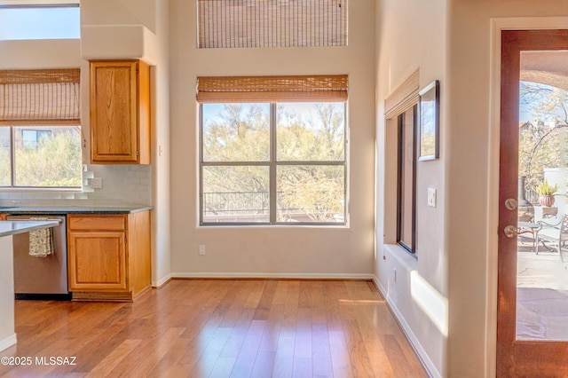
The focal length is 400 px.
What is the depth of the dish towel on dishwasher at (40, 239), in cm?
380.9
